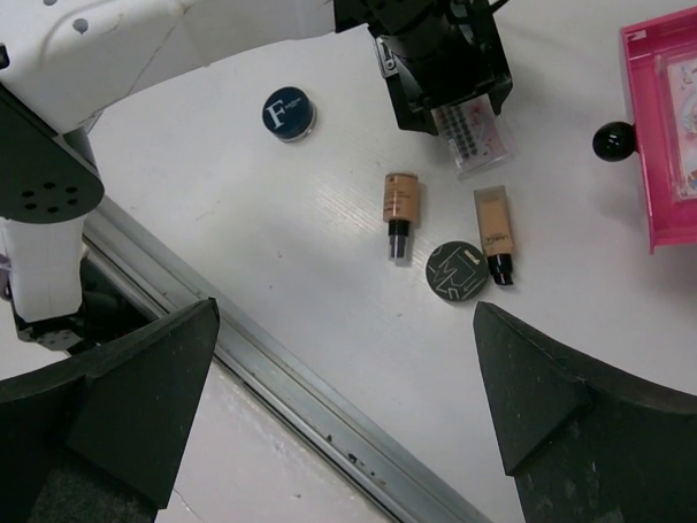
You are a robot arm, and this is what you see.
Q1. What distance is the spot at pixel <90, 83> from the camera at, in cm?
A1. Along the camera's viewing axis, the spot at pixel <90, 83> is 24.9cm out.

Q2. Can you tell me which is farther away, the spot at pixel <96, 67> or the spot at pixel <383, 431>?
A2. Looking at the spot at pixel <96, 67> and the spot at pixel <383, 431>, the one further back is the spot at pixel <383, 431>.

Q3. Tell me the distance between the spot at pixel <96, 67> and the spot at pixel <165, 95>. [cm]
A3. The 3D distance between the spot at pixel <96, 67> and the spot at pixel <165, 95> comes to 45.3cm.

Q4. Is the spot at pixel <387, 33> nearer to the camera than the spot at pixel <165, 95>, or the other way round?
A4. Looking at the spot at pixel <165, 95> and the spot at pixel <387, 33>, what sits nearer the lens is the spot at pixel <387, 33>.

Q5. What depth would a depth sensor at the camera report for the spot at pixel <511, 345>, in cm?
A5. The camera is separated from the spot at pixel <511, 345> by 11.2cm.

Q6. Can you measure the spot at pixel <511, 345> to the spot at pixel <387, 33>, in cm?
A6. The distance separating the spot at pixel <511, 345> and the spot at pixel <387, 33> is roughly 27.0cm.

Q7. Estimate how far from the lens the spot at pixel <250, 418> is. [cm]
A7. In this image, the depth of the spot at pixel <250, 418> is roughly 52.0cm.

